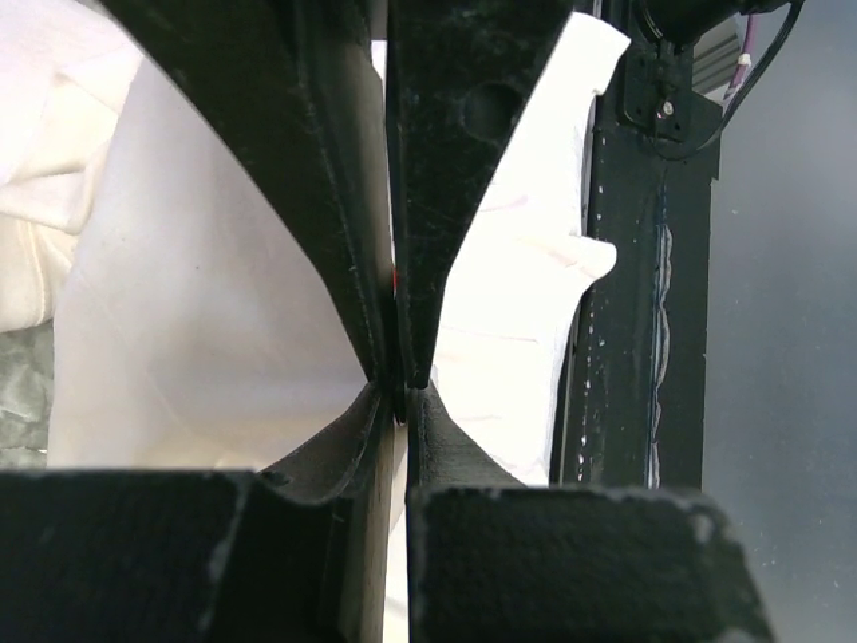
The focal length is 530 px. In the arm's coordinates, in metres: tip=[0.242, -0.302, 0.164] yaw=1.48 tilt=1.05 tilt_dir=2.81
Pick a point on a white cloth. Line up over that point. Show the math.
White cloth: at (67, 63)
Going straight down, the gripper lands at: (309, 385)
Offset right in the picture ≈ -0.118 m
Offset up in the picture ≈ 0.139 m
Picture right, in the arm's axes = (cos(yaw), sin(yaw)) = (cos(1.48), sin(1.48)) = (0.091, 0.996)
Picture up, in the arm's axes = (-sin(yaw), cos(yaw)) = (-0.996, 0.091)
Move = offset right × picture right + offset up × picture up = -0.118 × (0.091, 0.996) + 0.139 × (-0.996, 0.091) = (-0.149, -0.105) m
Goal = tip + move = (0.242, -0.302) + (-0.149, -0.105) = (0.093, -0.407) m
Length of the move = √((-0.149)² + (-0.105)²) = 0.182 m
Lined up already (within 0.02 m)? 0.182 ≥ 0.02, so no
